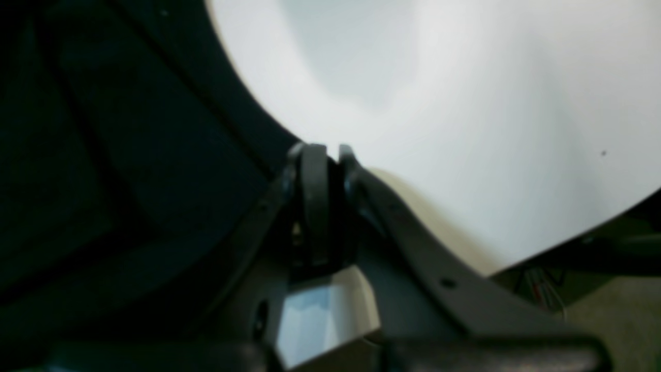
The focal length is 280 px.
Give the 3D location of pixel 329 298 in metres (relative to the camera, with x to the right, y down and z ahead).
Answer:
(-0.001, 0.046, 0.115)

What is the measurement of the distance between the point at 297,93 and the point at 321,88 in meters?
0.012

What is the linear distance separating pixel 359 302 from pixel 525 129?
125mm

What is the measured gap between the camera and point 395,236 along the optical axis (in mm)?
71

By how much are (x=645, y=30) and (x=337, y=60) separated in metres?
0.215

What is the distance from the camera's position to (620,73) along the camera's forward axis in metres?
0.171

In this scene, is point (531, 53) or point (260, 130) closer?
point (260, 130)

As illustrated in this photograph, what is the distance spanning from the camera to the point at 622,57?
0.572 ft

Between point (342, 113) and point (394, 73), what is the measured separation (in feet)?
0.118

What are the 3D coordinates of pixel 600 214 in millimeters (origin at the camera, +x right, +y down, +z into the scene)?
(141, 15, 147)

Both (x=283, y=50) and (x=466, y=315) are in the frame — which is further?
(x=283, y=50)

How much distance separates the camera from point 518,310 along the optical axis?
51 millimetres

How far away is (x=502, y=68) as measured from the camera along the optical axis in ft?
0.511

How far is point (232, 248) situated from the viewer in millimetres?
68

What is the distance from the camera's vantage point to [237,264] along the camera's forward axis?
0.062 m

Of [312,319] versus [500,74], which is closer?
[312,319]

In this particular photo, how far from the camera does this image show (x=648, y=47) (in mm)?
181

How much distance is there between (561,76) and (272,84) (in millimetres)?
164

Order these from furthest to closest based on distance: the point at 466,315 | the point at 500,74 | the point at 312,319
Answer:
the point at 500,74 > the point at 312,319 > the point at 466,315

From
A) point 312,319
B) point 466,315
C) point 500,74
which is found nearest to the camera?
point 466,315

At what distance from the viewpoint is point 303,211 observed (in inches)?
3.98

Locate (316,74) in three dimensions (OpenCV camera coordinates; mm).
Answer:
(-7, -54, 136)

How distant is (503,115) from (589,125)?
56 mm
